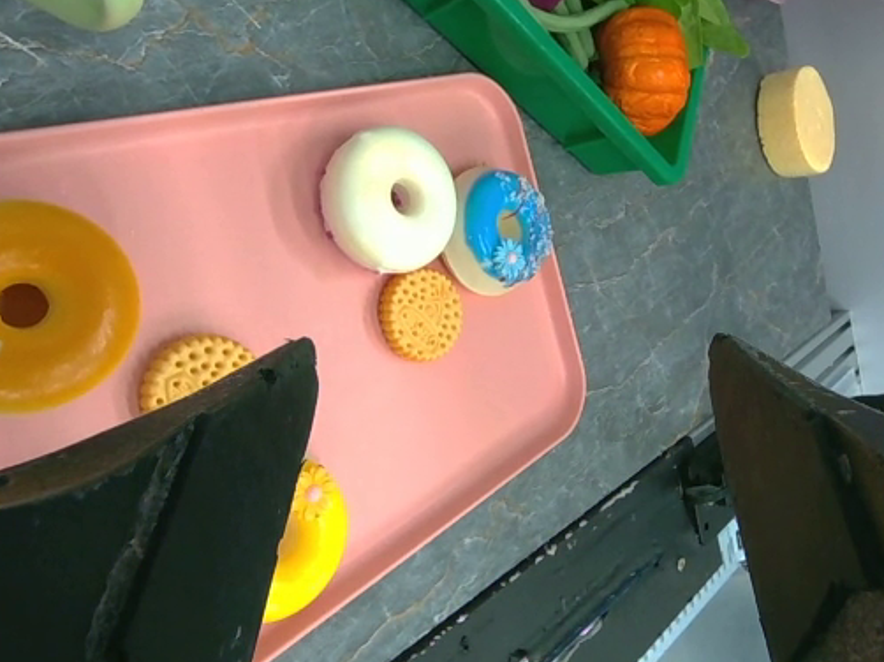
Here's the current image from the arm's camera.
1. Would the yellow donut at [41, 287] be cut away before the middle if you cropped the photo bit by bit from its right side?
No.
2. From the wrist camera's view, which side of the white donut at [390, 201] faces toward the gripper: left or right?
Right.
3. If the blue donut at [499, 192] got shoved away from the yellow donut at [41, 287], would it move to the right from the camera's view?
Yes.
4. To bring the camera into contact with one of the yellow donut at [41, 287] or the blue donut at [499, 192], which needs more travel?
The blue donut.
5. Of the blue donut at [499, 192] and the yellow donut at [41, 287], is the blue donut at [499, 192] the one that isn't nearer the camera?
Yes.
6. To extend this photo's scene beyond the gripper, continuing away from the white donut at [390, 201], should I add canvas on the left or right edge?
Right.
